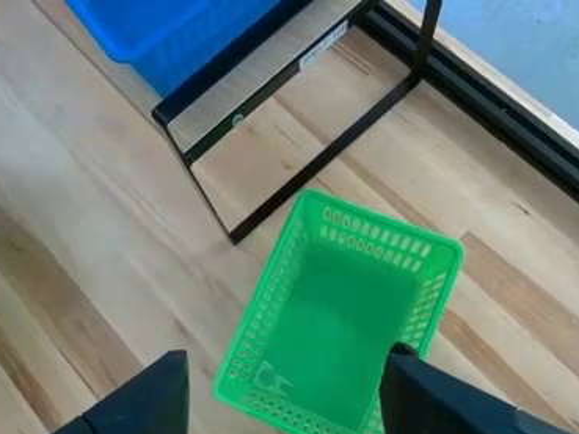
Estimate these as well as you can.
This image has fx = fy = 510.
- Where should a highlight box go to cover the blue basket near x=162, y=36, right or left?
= left
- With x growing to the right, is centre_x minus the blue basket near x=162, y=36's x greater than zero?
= yes
